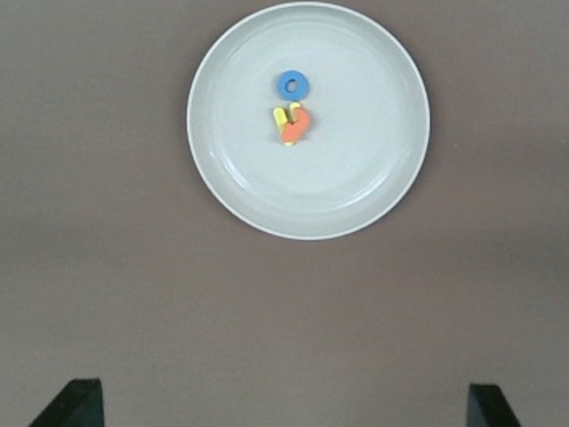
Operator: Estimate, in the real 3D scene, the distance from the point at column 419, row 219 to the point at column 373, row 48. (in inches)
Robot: Roughly 6.2 inches.
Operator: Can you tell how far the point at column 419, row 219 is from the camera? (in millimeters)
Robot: I'd estimate 545 millimeters.
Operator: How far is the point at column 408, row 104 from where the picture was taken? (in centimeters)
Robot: Somewhere near 49.8 centimeters.
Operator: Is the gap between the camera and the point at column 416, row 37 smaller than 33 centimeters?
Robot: No.
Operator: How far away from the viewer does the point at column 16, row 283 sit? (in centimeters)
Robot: 60.0 centimeters.
